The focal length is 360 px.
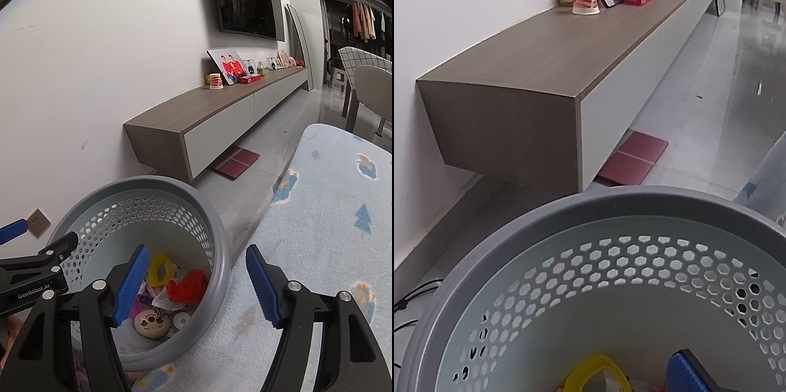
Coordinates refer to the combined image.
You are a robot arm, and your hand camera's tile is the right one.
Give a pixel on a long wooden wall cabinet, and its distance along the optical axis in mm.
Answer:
[570,57], 629 mm

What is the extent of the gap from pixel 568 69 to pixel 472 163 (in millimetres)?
265

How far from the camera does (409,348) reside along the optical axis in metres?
0.151

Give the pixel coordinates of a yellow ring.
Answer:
[597, 390]

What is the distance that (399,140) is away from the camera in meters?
0.590

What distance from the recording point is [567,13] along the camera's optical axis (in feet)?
2.947

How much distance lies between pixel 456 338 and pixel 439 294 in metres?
0.028

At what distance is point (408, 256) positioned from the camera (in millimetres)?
668

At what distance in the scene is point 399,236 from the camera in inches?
25.30

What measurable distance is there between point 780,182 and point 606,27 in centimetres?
52.3

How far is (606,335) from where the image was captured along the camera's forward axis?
0.320 m

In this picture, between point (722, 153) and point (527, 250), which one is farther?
point (722, 153)

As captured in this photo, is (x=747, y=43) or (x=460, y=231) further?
(x=747, y=43)

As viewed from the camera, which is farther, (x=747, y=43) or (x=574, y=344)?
(x=747, y=43)

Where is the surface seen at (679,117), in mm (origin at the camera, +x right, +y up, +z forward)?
(323, 284, 1245)

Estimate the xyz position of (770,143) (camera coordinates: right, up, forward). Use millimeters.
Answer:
(656, 207, 1182)

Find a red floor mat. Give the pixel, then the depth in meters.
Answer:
[632,154], 1.043 meters

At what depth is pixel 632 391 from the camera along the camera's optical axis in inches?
13.18

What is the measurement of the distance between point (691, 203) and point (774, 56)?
7.544 feet

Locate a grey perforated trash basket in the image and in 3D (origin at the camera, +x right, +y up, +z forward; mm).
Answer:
(641, 221), at (36, -17, 250)

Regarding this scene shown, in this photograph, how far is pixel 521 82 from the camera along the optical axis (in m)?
0.546
